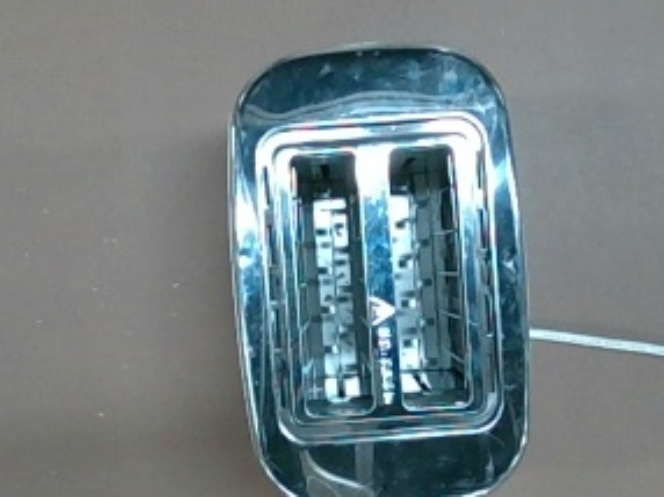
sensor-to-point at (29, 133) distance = 66 cm
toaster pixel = (379, 307)
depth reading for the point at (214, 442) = 66 cm
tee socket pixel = tee socket not found
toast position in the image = not in view
